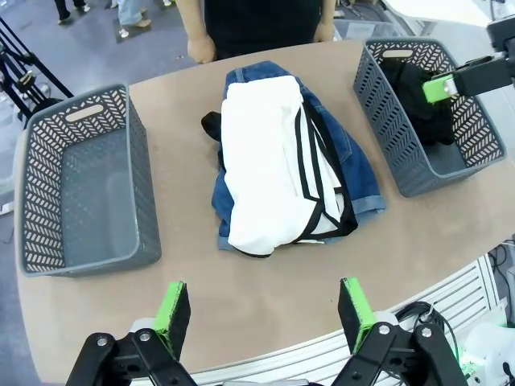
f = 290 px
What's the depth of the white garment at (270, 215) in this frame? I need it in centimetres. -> 39.9 centimetres
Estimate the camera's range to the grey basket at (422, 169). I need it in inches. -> 16.1 inches
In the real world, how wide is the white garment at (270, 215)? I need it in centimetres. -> 15.8 centimetres
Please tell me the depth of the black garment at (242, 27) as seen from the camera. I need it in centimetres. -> 67.4 centimetres
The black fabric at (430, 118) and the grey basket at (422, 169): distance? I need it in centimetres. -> 11.0 centimetres
